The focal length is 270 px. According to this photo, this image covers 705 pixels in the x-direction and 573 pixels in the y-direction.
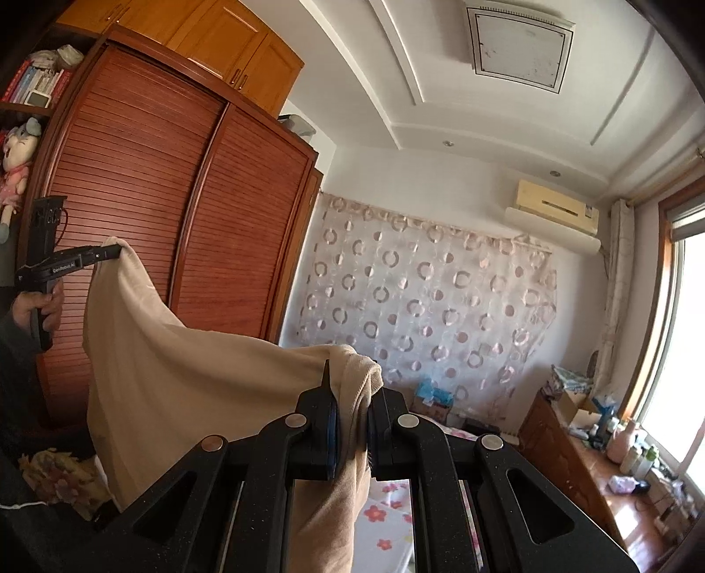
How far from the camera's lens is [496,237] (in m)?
1.966

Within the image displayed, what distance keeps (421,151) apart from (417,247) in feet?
3.114

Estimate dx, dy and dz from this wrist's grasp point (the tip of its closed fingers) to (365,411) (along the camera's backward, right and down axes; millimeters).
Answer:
(39, 4, 2)

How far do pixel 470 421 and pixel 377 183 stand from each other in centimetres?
223.5

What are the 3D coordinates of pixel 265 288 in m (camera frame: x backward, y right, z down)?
(-1.562, -0.504, -0.072)

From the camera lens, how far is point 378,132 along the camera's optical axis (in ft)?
6.873

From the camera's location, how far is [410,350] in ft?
7.445

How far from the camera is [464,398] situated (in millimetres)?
2071

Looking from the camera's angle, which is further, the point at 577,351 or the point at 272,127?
the point at 577,351

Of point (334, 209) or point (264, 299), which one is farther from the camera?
point (334, 209)

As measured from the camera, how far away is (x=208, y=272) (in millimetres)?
1141

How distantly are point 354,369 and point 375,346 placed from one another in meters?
2.325

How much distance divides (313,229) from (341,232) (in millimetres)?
320

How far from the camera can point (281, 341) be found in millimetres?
2781

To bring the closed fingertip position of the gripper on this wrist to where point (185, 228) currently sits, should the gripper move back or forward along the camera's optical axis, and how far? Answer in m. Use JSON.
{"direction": "forward", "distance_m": 0.835}

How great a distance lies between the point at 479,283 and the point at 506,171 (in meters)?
1.061

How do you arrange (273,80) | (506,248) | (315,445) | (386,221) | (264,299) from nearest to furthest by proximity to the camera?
(315,445), (273,80), (264,299), (506,248), (386,221)

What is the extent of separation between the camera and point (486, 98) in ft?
4.118

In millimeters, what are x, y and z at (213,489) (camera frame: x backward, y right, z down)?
(-49, -34, 46)

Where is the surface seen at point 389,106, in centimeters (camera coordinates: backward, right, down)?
(-174.5, 30.8, -153.6)

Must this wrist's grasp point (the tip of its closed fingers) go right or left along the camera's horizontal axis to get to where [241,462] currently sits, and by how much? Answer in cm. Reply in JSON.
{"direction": "left", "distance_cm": 3.1}

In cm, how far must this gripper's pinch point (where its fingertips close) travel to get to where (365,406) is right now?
3.8

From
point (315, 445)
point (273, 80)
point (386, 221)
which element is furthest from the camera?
point (386, 221)

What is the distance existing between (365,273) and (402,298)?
1.324 ft

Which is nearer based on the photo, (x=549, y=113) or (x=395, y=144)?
(x=549, y=113)

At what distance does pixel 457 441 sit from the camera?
68 mm

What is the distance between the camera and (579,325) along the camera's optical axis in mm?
1689
